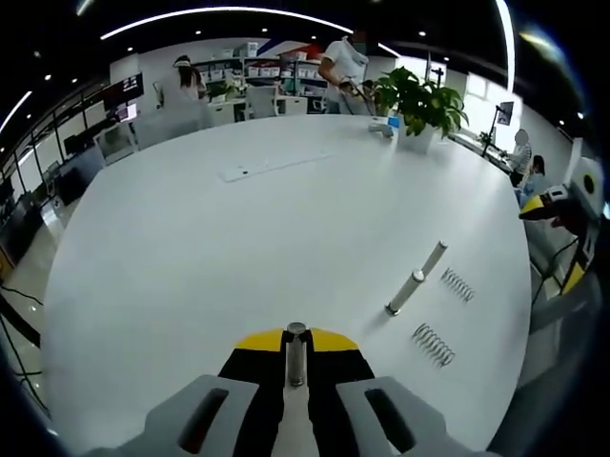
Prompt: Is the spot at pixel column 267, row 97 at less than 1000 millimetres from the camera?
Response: No

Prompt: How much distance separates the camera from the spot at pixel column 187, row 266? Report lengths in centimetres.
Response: 20.8 centimetres

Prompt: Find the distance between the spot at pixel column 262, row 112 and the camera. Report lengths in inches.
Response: 85.1 inches

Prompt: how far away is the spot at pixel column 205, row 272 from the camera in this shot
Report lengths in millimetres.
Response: 204 millimetres

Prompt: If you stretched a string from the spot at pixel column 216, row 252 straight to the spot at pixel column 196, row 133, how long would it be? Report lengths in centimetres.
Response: 74.6 centimetres

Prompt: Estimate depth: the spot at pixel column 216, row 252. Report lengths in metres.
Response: 0.226 metres

